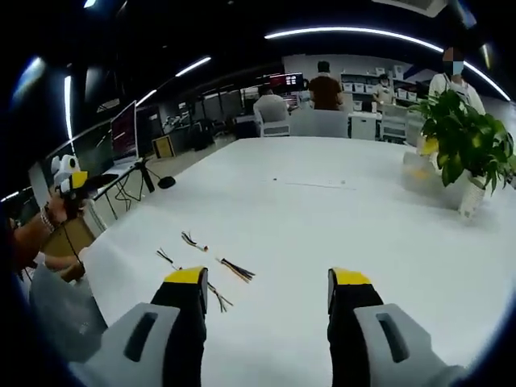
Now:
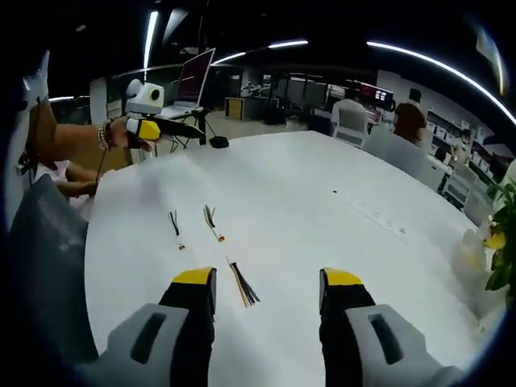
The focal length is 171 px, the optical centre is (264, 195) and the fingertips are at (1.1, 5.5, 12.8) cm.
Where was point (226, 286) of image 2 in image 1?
[221, 281]
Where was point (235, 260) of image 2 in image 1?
[223, 257]
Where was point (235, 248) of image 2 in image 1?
[221, 250]
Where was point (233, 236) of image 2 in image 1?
[215, 244]
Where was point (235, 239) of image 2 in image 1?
[217, 244]
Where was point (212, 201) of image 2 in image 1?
[186, 227]
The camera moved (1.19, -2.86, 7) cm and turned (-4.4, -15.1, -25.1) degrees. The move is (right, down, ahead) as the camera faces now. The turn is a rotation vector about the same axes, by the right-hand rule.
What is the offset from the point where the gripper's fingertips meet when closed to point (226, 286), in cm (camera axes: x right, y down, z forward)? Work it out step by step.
Same point in image 1: (221, 281)
Lens distortion: too large to triangulate
Depth by eye ≈ 20.0 cm
Right of the camera ≈ -5.0 cm
Down from the camera ≈ 12.1 cm
From the fingertips = (right, down, depth) − fingertips = (-5.0, 12.1, 20.0) − (1.1, 5.5, 12.8) = (-6.1, 6.6, 7.2) cm
Between the fingers? no
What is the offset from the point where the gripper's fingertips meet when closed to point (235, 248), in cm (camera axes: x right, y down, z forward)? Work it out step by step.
Same point in image 1: (221, 250)
Lens distortion: small
Corrected for the turn = (221, 250) rotated by (4.4, 15.1, 25.1) degrees = (251, 222)
Disparity in y = 222 − 248 = -26 px
Pixels from centre = 222 − 195 = 27 px
Depth = (focal length × move down − pixels from centre × move ahead) / disparity = (171 × (-2.86) − 27 × 7) / (-26) = (-489.06 − 189) / (-26) = -678.06 / (-26) = 26.1 cm
Right of the camera ≈ -4.5 cm
Down from the camera ≈ 8.4 cm
From the fingertips = (right, down, depth) − fingertips = (-4.5, 8.4, 26.1) − (1.1, 5.5, 12.8) = (-5.6, 2.9, 13.3) cm
Between the fingers? no
